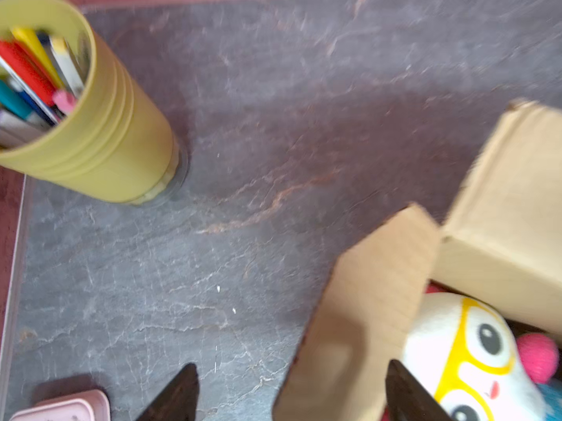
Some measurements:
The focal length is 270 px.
Prompt: Compared with the plush toy at (534, 420), which side edge of the frame is the bright yellow cup at (113, 153) farther from, left or right?
Response: right

Prompt: Turning the image 90 degrees clockwise, in which half would the bright yellow cup at (113, 153) land, top or bottom?
Response: top

Prompt: Rotating the image by a half turn, which half holds the plush toy at (534, 420), right or left?
Response: left

